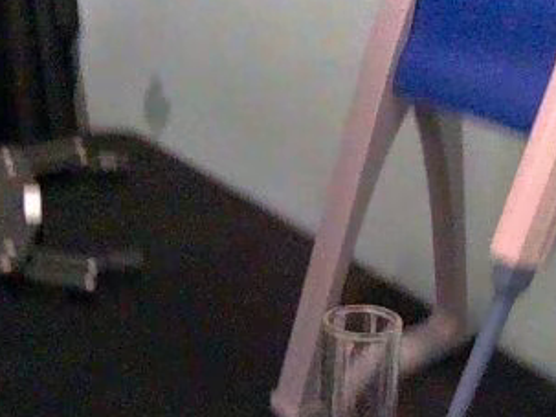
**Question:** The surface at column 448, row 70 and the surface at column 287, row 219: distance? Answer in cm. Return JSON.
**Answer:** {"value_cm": 36.4}

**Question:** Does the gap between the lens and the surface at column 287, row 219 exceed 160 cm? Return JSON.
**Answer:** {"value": false}

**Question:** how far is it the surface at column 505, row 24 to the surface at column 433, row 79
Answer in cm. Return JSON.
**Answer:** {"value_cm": 4.6}

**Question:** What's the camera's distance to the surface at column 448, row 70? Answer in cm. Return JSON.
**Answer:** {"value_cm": 35.0}

